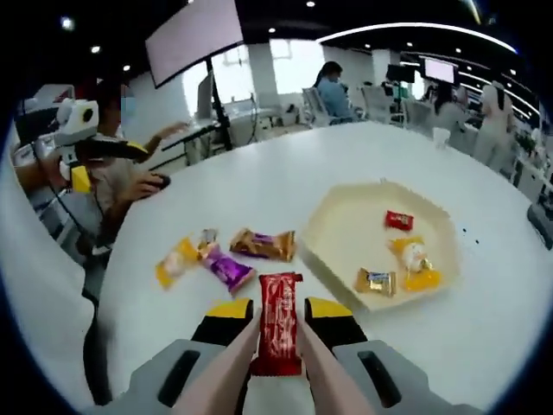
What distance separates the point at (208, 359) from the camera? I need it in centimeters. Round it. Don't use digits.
Five centimetres.
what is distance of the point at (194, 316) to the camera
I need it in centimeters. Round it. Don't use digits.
Fifteen centimetres.
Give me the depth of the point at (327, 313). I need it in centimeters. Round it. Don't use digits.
Eight centimetres.
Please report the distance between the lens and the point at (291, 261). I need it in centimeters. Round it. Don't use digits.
Twenty centimetres.
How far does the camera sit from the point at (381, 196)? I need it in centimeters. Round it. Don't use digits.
Twenty-six centimetres.
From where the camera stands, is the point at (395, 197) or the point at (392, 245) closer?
The point at (392, 245).
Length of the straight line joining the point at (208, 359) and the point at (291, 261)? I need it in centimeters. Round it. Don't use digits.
Sixteen centimetres.
